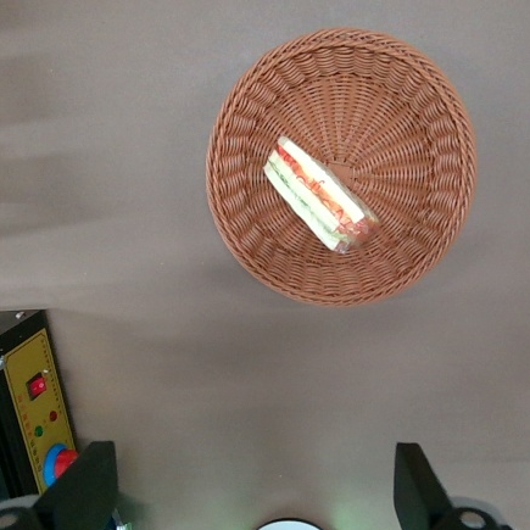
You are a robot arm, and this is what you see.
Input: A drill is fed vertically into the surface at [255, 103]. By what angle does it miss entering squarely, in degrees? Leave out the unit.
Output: 58
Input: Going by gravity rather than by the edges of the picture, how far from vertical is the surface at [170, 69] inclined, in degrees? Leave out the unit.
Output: 90
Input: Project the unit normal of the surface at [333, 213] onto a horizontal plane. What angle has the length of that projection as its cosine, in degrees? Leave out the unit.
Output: 52
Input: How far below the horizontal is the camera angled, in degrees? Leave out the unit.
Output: 75
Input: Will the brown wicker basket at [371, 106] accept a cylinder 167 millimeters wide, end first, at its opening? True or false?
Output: true
